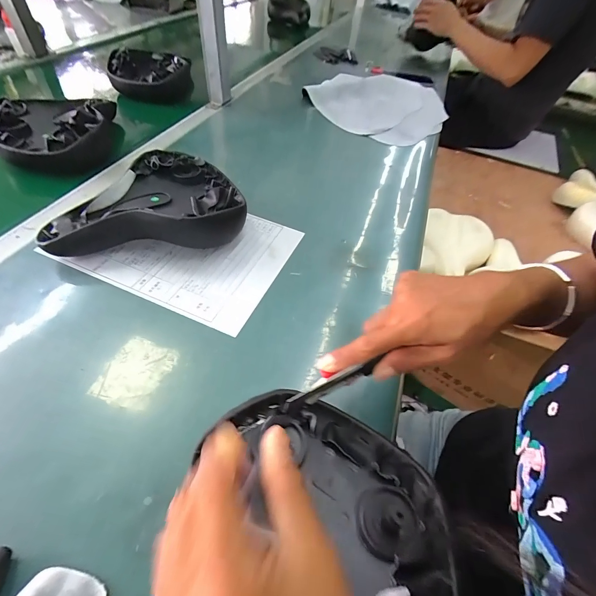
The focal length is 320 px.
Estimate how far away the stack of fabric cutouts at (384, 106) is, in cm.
79.6
